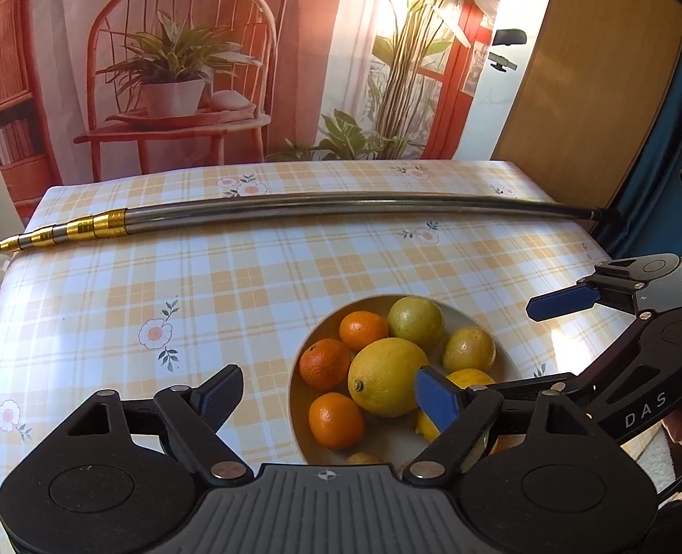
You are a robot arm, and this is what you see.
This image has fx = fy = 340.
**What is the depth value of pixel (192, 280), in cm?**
30.0 cm

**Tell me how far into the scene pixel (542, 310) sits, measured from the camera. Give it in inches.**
8.0 in

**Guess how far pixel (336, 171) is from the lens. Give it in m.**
0.487 m

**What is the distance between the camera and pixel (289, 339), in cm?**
27.7 cm

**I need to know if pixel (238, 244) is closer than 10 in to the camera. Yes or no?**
No

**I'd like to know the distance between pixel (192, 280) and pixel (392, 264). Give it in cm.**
20.7 cm

